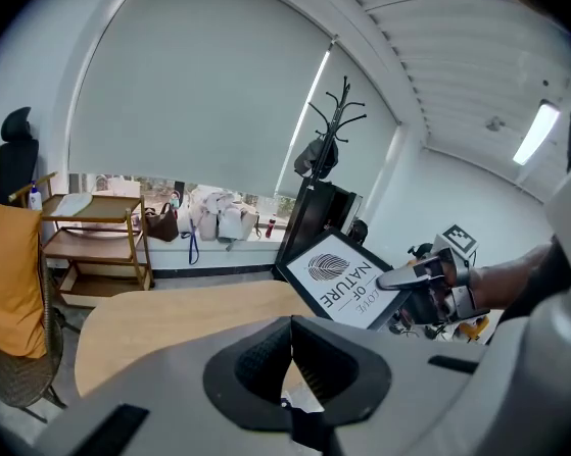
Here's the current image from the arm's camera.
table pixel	(161, 316)
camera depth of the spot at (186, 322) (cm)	43
